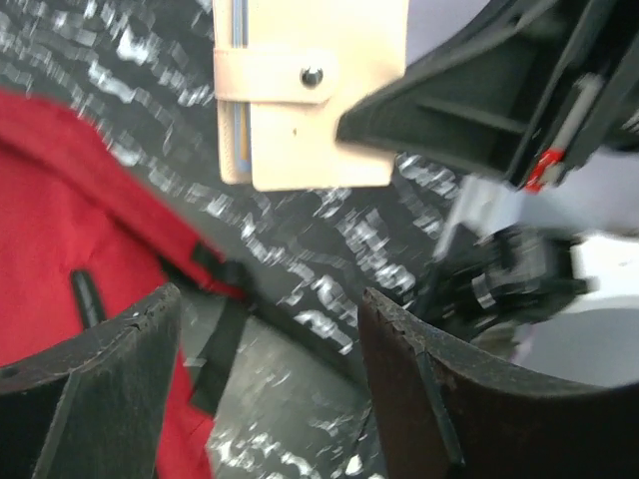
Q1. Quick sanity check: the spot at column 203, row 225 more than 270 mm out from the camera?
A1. yes

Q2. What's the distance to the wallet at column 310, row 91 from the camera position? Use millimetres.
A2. 185 mm

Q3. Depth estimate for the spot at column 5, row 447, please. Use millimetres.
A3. 50 mm

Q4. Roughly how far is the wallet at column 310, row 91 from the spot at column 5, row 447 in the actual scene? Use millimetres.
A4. 166 mm

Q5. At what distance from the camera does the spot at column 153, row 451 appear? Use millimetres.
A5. 111 mm

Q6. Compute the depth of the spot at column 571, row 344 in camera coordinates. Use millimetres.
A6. 593 mm

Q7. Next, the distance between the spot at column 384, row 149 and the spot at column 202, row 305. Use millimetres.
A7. 256 mm

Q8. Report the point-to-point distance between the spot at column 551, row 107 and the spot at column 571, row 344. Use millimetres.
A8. 503 mm

